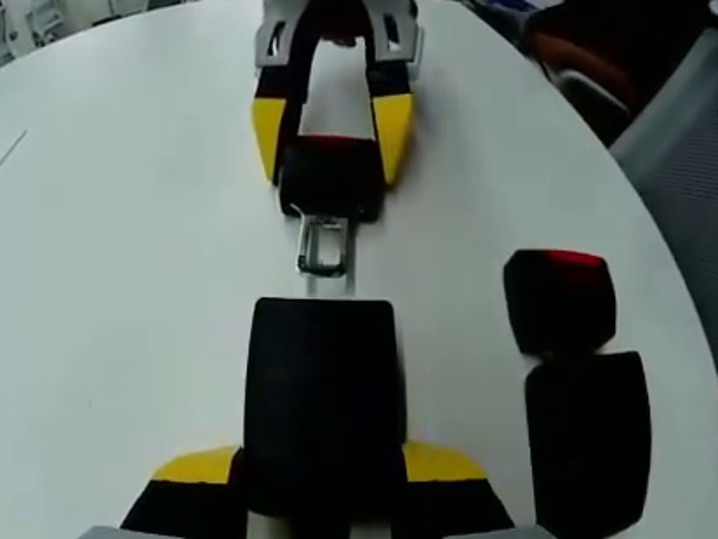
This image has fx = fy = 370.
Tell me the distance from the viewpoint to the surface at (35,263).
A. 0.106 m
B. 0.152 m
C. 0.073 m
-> B
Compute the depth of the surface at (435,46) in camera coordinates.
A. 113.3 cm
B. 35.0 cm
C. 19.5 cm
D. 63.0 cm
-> B
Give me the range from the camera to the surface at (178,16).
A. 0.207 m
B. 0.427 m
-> B
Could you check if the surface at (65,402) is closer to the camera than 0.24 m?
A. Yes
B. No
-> A
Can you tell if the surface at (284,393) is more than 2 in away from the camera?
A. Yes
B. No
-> A
